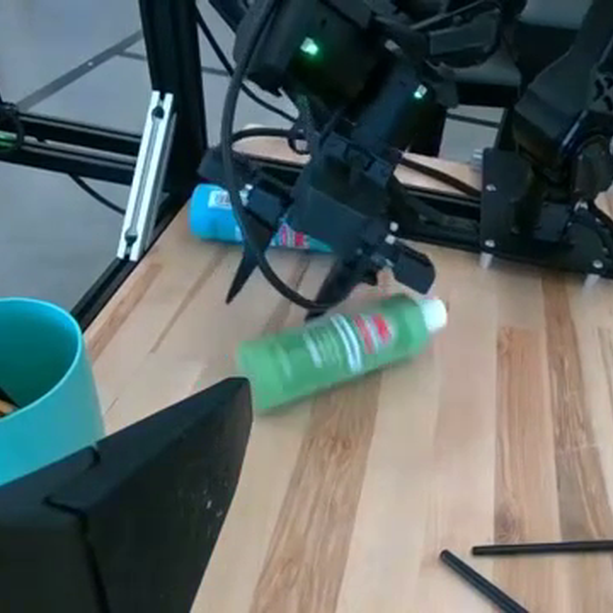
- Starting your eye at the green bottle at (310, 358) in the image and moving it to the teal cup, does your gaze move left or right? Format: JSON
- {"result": "left"}
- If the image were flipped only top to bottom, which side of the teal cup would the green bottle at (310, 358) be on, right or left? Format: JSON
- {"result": "right"}
